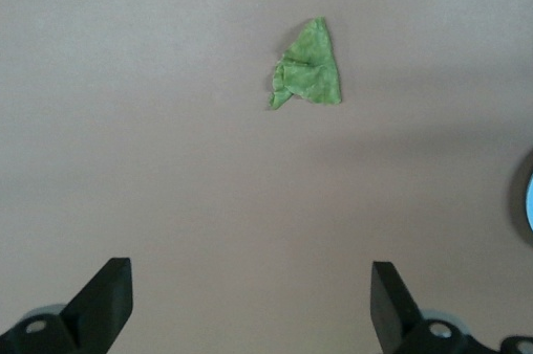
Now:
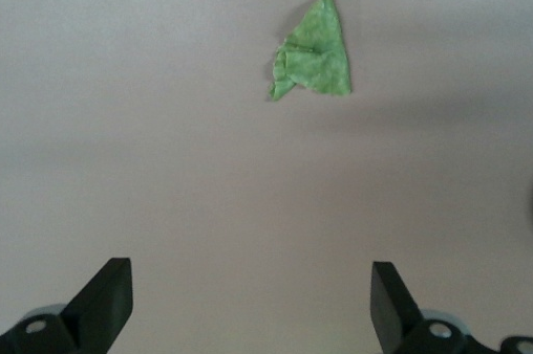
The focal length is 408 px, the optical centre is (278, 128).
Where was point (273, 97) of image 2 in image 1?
[272, 107]
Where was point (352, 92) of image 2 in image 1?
[342, 101]
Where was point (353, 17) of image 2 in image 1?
[341, 36]
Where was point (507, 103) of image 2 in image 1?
[480, 111]
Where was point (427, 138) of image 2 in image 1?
[410, 143]
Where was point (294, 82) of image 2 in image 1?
[291, 92]
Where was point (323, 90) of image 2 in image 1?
[317, 100]
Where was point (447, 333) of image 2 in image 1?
on the gripper
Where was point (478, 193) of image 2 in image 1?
[459, 194]
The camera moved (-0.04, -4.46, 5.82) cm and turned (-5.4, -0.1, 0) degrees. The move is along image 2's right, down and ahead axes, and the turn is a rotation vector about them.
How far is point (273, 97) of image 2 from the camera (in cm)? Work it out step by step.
In image 1: (272, 107)
Lens distortion: small
With the camera's turn undone = (272, 107) rotated by (5.4, 0.1, 0) degrees = (273, 68)
Parallax in y = 68 - 97 = -29 px
Pixels from centre = 68 - 128 = -60 px
Depth = (focal length · move down - pixels from centre · move ahead) / parallax = (408 · (-4.46) - (-60) · 5.82) / (-29) = (-1819.68 - (-349.2)) / (-29) = -1470.48 / (-29) = 50.7 cm
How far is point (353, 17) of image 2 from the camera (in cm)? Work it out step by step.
In image 1: (341, 36)
Lens distortion: small
With the camera's turn undone = (341, 36) rotated by (5.4, 0.1, 0) degrees = (343, -5)
Parallax in y = -5 - 17 = -22 px
Pixels from centre = -5 - 128 = -133 px
Depth = (focal length · move down - pixels from centre · move ahead) / parallax = (408 · (-4.46) - (-133) · 5.82) / (-22) = (-1819.68 - (-774.06)) / (-22) = -1045.62 / (-22) = 47.5 cm
